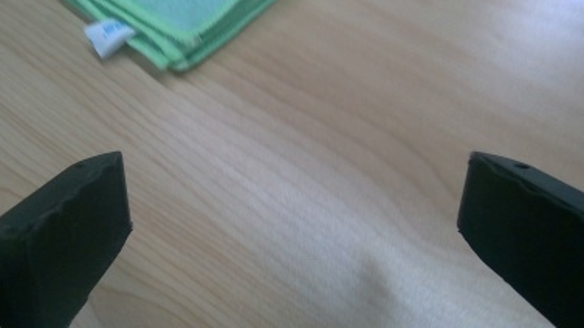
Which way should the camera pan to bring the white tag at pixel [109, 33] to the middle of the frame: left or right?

left

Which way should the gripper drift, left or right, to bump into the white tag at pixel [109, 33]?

left

